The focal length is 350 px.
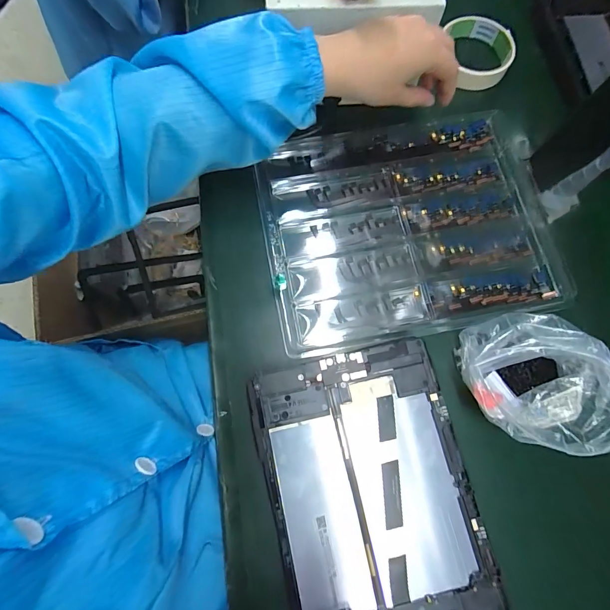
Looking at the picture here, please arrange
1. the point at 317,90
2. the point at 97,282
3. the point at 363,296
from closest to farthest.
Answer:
the point at 317,90
the point at 363,296
the point at 97,282

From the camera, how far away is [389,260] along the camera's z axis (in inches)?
13.67

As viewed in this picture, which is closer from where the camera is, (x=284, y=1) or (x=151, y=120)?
(x=151, y=120)

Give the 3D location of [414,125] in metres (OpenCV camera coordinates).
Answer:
(0.117, -0.192, 0.379)

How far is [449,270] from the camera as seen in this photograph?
346 millimetres

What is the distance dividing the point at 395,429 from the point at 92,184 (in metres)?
0.30

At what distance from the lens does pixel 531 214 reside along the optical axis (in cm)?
36.6

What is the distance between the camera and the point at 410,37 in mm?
281

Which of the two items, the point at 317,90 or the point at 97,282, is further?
the point at 97,282

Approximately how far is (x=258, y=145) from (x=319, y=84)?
0.07m

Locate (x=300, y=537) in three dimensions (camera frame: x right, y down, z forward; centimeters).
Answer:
(-0.3, 17.2, 26.2)

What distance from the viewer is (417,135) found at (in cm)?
38.1

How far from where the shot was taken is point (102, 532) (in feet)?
0.80

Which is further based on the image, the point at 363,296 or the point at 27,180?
the point at 363,296

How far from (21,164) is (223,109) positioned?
140 millimetres

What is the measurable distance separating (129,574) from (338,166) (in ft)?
1.26

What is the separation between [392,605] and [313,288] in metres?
0.25

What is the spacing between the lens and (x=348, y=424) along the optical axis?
0.28 meters

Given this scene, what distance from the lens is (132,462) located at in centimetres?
29.1

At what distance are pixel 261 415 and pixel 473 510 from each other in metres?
0.18

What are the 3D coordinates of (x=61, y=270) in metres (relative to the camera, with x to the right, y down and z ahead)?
(-0.407, -0.057, 0.591)

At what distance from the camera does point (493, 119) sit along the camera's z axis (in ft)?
1.26

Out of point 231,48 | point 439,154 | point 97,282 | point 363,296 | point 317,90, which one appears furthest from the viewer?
point 97,282
